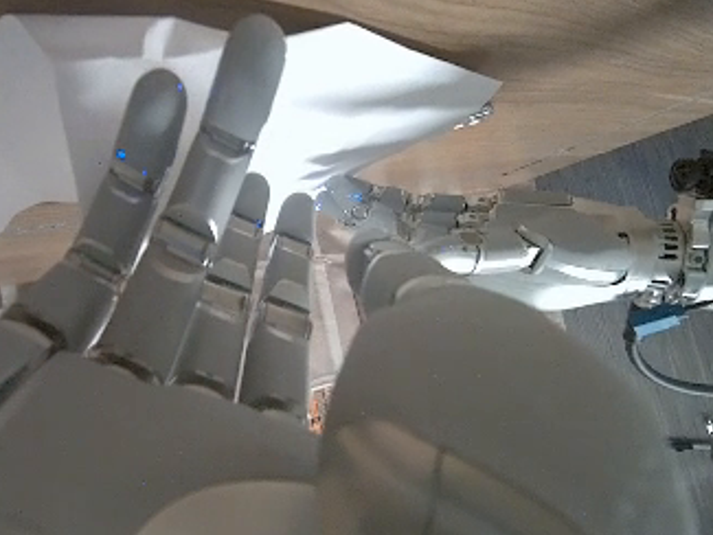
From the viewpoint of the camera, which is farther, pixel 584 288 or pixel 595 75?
pixel 595 75

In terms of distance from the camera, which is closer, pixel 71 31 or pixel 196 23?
pixel 71 31

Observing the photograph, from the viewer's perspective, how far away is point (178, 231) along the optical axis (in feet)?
0.348

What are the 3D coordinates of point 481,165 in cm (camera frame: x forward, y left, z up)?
(70.3, -15.9, 12.6)

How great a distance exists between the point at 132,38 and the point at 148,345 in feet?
0.394

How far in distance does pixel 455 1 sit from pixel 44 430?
0.225 m

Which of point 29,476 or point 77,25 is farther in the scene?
point 77,25

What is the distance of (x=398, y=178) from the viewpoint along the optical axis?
60.5 centimetres

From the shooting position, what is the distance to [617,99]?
54.9cm

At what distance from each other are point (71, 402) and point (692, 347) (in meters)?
2.291

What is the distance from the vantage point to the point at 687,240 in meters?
0.327

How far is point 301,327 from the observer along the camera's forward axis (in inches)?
5.15

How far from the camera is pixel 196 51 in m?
0.179

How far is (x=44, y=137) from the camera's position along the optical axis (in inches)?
8.05

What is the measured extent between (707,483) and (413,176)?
1.997m

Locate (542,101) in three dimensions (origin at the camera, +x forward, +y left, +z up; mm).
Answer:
(457, -152, 130)

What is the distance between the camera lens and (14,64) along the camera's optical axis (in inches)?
5.82

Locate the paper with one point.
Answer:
(334, 101)
